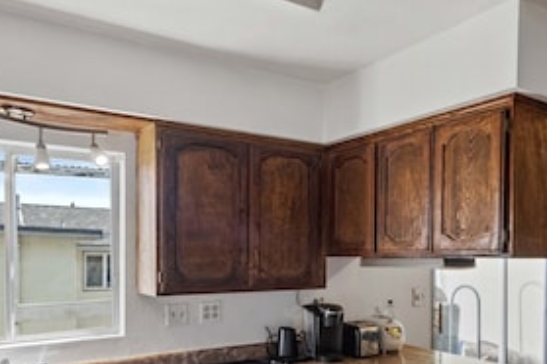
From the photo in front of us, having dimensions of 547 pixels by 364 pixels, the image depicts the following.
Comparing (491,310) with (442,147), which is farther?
(491,310)

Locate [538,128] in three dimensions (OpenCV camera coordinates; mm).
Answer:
(1118, -226, 2103)

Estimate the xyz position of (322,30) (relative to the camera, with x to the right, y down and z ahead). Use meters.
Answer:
(0.23, -0.63, 2.31)

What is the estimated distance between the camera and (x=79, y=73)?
243 centimetres

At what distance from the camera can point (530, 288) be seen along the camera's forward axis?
5.10 meters

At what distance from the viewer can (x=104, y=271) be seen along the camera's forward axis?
2.81m

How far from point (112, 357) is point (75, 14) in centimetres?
153

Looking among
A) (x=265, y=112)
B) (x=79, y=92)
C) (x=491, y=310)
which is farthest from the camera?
(x=491, y=310)

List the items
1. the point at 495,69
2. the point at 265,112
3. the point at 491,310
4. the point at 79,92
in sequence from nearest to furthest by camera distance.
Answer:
1. the point at 495,69
2. the point at 79,92
3. the point at 265,112
4. the point at 491,310

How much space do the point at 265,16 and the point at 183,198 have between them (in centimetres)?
92

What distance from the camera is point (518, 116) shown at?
6.72 ft

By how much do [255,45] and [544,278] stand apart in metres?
3.78

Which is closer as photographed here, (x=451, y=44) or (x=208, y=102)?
(x=451, y=44)

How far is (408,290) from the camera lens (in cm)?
340

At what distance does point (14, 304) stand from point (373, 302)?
6.47 ft

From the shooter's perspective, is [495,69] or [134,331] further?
[134,331]

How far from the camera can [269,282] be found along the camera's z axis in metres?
2.74

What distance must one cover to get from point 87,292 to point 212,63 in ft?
4.43

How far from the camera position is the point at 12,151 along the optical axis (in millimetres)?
2683

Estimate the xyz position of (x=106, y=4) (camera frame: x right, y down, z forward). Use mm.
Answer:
(-604, -646, 2189)

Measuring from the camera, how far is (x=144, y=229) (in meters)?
2.66

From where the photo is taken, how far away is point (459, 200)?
2220mm

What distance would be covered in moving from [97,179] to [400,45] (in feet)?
5.45
